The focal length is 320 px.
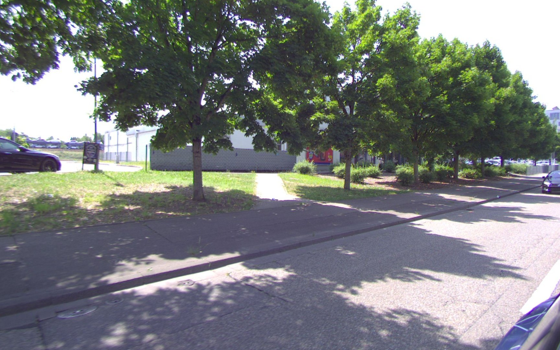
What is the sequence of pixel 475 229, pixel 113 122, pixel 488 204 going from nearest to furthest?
pixel 475 229, pixel 113 122, pixel 488 204

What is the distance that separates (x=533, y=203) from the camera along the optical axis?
14.2 meters

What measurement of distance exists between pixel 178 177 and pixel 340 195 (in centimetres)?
711

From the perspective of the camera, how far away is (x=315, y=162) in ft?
88.2

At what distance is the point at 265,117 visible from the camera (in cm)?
1086

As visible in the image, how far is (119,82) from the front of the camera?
24.0ft

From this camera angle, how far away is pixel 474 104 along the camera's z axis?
60.6 feet

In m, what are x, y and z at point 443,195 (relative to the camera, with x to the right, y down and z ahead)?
(7.54, 0.91, 15.33)

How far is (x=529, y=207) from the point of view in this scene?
12917mm

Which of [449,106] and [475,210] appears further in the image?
[449,106]

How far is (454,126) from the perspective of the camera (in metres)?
17.9

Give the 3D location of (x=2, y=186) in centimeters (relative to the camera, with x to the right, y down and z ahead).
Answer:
(-800, 33, 893)

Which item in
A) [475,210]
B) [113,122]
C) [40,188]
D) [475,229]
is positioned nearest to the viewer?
[475,229]

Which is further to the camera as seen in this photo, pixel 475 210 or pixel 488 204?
pixel 488 204

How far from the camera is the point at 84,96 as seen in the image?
23.3 feet

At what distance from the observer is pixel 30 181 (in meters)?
9.96

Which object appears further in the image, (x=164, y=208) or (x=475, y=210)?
(x=475, y=210)

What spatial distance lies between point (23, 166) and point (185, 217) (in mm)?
8633

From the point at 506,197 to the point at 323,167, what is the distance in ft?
43.7

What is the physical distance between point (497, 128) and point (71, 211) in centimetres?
2562

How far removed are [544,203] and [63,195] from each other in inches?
707

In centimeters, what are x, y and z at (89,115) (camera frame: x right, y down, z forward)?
(-593, -177, 969)

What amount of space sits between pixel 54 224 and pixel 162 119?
5.27 metres
